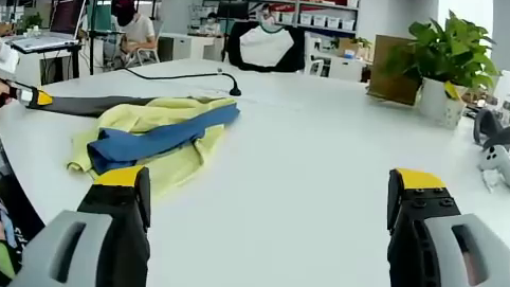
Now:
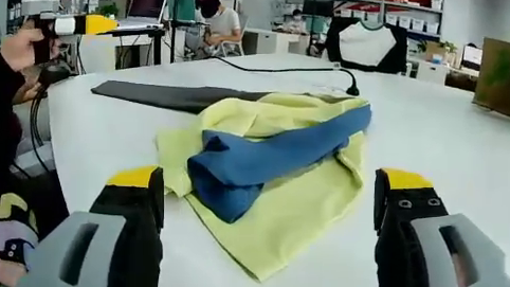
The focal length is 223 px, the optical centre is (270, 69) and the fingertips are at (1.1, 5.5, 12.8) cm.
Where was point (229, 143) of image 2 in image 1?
[111, 134]
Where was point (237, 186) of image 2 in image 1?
[116, 161]
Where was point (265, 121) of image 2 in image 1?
[146, 120]
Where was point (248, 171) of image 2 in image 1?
[125, 152]
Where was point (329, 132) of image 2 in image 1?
[191, 126]
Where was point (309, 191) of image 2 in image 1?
[167, 166]
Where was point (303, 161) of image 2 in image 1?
[166, 146]
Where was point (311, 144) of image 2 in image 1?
[174, 135]
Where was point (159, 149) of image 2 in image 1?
[73, 144]
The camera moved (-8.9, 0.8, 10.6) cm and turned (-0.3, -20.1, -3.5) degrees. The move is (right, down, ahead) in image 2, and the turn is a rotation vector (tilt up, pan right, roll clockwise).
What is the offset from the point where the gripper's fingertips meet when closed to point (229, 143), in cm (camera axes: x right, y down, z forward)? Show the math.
Same point in image 1: (111, 134)
Lens distortion: too large to triangulate
Depth ≈ 19.3 cm
Right of the camera ≈ -3.7 cm
Down from the camera ≈ 6.7 cm
Offset = (right, down, depth) − fingertips = (-3.7, 6.7, 19.3) − (1.1, 5.5, 12.8) = (-4.8, 1.2, 6.5) cm
Between the fingers? no
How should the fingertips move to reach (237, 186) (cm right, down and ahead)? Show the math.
Same point in image 1: (116, 161)
Lens distortion: too large to triangulate
Depth ≈ 16.8 cm
Right of the camera ≈ -2.7 cm
Down from the camera ≈ 9.8 cm
Offset = (right, down, depth) − fingertips = (-2.7, 9.8, 16.8) − (1.1, 5.5, 12.8) = (-3.8, 4.3, 4.0) cm
Between the fingers? no
